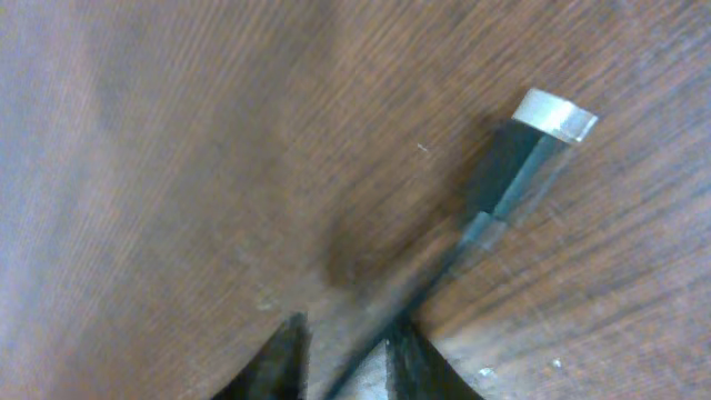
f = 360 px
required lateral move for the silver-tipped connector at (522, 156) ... Right.
